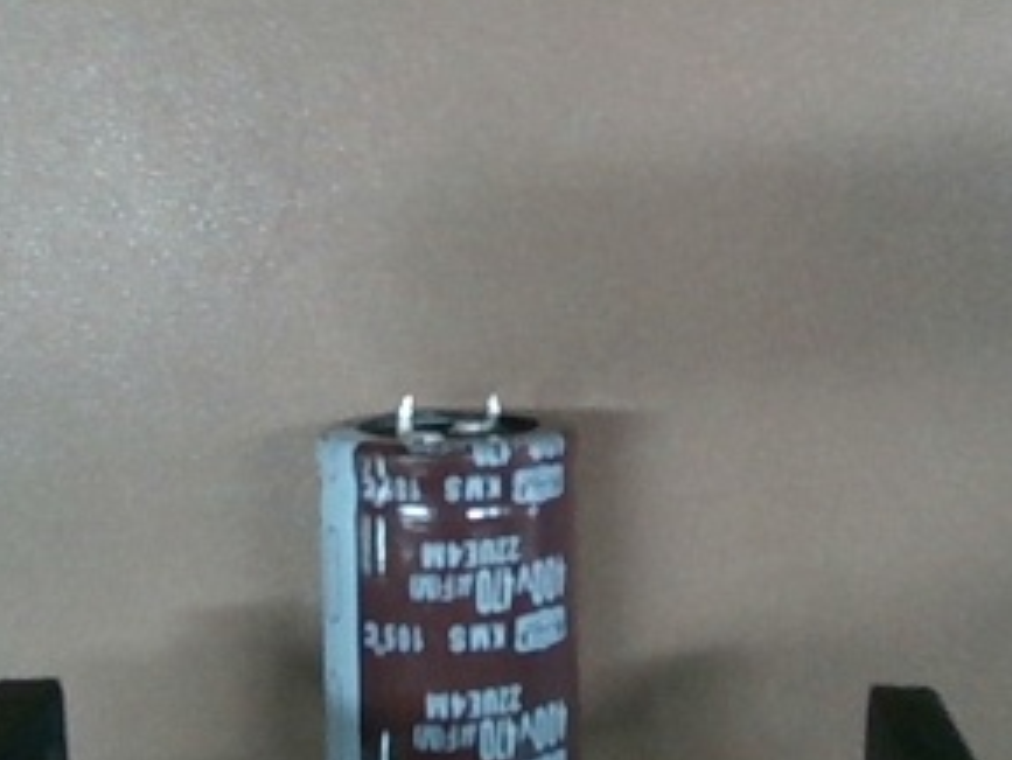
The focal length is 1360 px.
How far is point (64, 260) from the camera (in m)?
0.176
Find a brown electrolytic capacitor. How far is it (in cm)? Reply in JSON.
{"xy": [460, 632], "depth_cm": 14.6}
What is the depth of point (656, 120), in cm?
17.4
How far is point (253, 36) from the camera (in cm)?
17.5
